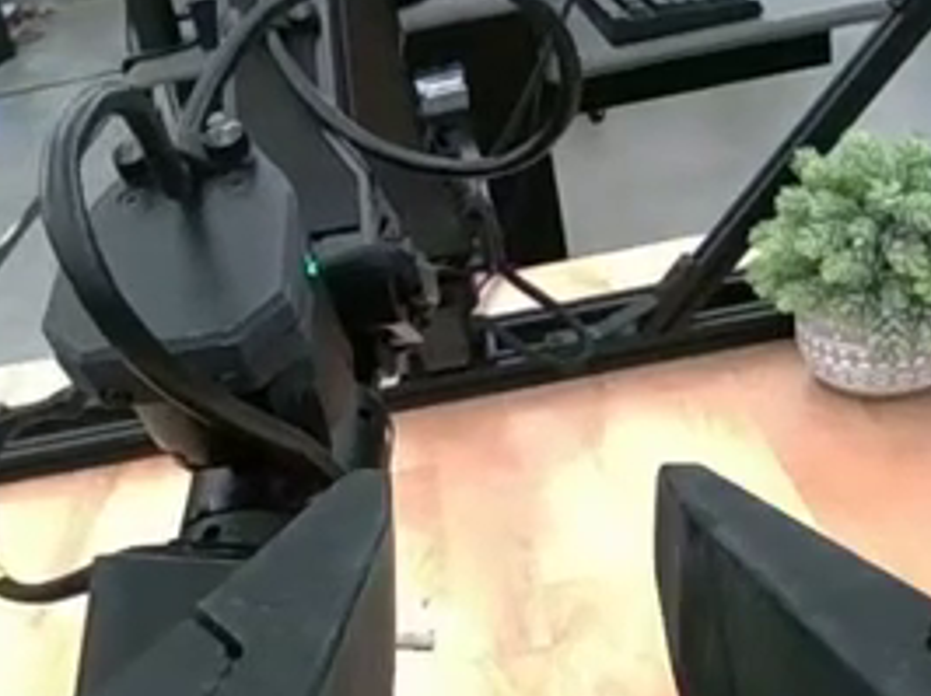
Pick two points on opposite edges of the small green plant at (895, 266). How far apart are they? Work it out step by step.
True size: about 11.1 cm
Opposite edges: (875, 340), (930, 145)
Size in pixels = sqrt((930 - 875)^2 + (340 - 145)^2) = 203 px
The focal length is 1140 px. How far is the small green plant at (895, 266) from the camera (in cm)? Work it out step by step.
Distance = focal length * true size / size in pixels = 1140 * 11.1 / 203 = 62.3 cm
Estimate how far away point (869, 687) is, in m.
0.066
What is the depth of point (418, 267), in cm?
34.2
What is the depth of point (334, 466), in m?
0.298
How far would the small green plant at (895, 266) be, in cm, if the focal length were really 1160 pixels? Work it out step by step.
Distance = focal length * true size / size in pixels = 1160 * 11.1 / 203 = 63.4 cm
